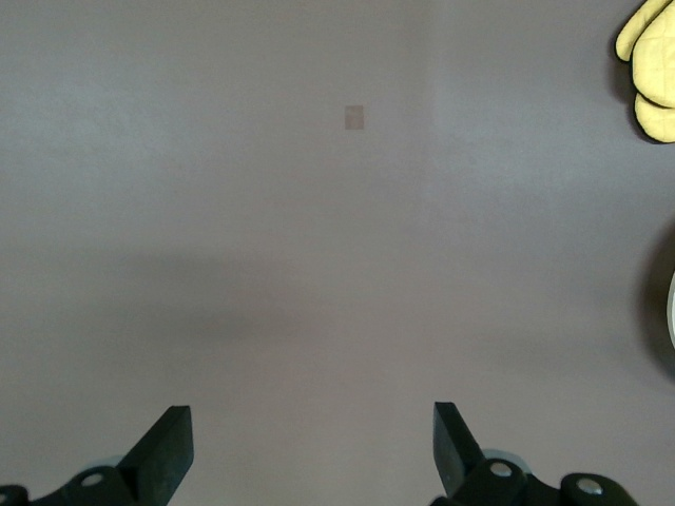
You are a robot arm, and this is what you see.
<question>Distance of point [27, 268] from the lens? A rough figure will do.</question>
<answer>55 cm</answer>
<question>Please report the distance between the lens and point [632, 376]. A rough figure will do.</question>
<answer>56 cm</answer>
<question>Does the gap between the lens and point [400, 428] exceed 30 cm? Reply YES or NO.</question>
<answer>YES</answer>
